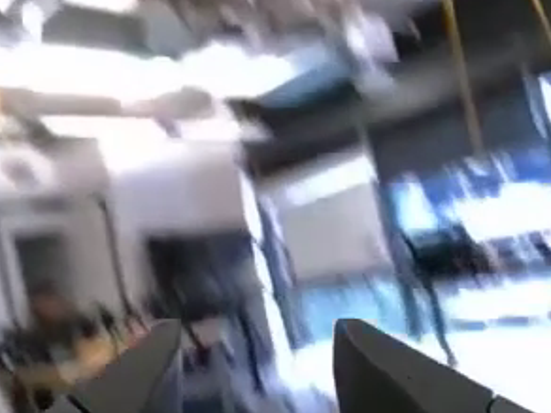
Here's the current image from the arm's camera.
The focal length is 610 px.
The distance from the camera to the spot at pixel <197, 389> is 3.70 metres.
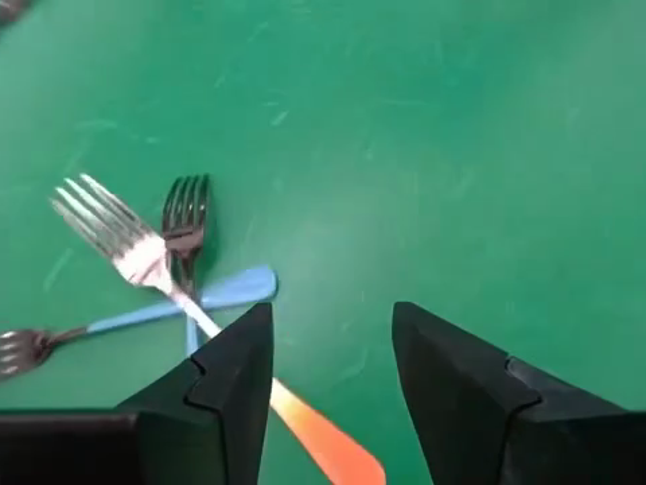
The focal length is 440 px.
The distance from the camera to the spot at pixel <351, 123> is 0.25 metres.
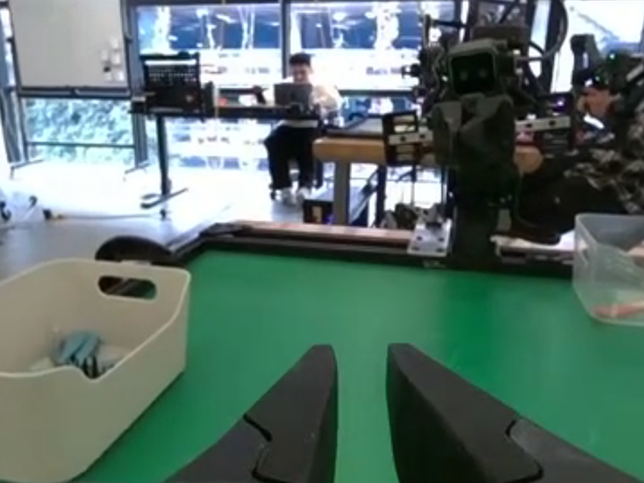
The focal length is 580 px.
The distance from the camera to the spot at pixel <226, 33> is 4.59 metres.
